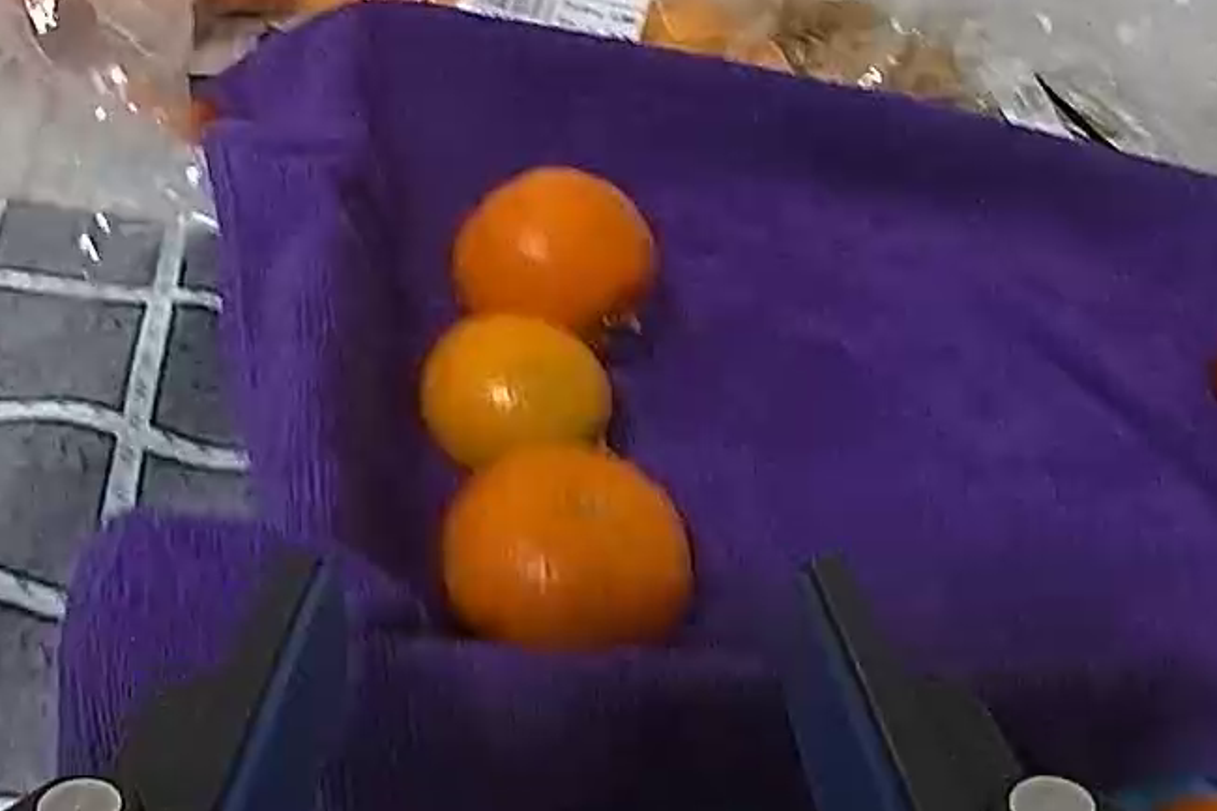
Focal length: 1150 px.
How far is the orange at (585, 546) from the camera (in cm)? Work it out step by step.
Actual span ≈ 4.0 cm
Edges: (442, 546), (688, 546)
Span in the image = 688 - 442 = 246 px
Depth = focal length · actual span / span in the image = 1150 · 4.0 / 246 = 18.7 cm
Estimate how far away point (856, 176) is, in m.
0.340
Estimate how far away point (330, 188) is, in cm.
22.6
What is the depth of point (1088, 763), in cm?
17.9
